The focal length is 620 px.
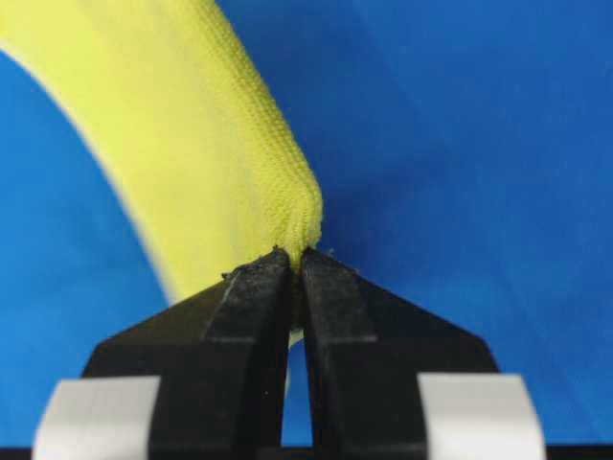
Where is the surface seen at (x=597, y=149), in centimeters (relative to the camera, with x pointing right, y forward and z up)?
(14.7, 31.1, 4.4)

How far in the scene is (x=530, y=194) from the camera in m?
0.31

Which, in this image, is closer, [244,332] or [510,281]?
[244,332]

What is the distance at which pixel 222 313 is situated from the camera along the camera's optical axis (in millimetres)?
101

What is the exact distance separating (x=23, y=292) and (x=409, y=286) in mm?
190

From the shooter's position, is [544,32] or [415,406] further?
[544,32]

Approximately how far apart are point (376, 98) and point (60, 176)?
0.555 ft

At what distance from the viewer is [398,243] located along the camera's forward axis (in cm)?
30.9

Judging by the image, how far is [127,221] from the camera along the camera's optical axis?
1.000 feet

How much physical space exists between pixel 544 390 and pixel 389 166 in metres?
0.13

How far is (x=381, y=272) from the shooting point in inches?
12.08

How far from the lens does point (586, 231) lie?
0.987 ft

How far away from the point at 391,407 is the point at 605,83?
299mm

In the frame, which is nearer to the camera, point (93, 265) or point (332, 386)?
point (332, 386)

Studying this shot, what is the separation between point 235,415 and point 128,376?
0.01 m

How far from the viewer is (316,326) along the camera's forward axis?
99mm

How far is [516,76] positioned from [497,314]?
0.13m

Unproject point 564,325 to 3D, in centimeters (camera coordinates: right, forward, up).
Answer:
(12.2, 29.0, -4.0)

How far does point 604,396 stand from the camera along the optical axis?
0.28 meters

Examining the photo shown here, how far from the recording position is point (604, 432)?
27.6cm

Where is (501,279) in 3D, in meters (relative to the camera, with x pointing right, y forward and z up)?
(0.096, 0.300, -0.019)
